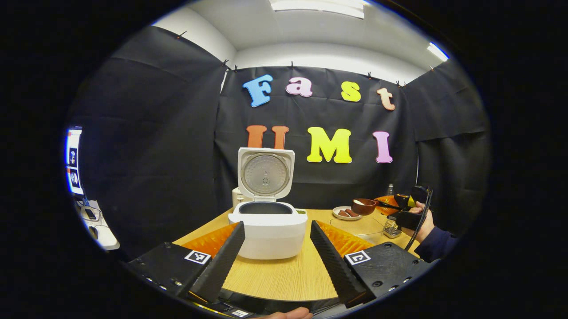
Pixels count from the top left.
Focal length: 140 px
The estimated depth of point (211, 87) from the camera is 0.88 m.
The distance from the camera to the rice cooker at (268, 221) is 0.33 m.
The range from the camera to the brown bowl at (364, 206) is 0.34 m.
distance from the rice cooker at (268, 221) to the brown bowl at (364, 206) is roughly 0.27 m
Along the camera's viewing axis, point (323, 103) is 1.04 m out.
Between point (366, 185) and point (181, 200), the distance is 1.34 m.
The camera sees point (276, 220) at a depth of 0.33 m.
